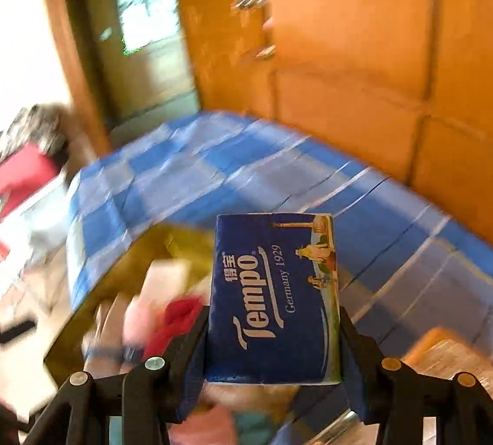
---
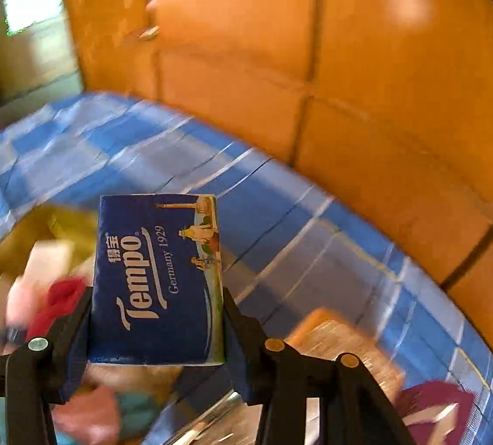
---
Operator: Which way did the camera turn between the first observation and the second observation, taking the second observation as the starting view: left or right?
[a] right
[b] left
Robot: b
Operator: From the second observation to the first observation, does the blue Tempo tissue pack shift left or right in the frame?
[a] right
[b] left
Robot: a
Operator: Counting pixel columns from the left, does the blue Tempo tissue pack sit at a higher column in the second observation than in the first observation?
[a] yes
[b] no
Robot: b
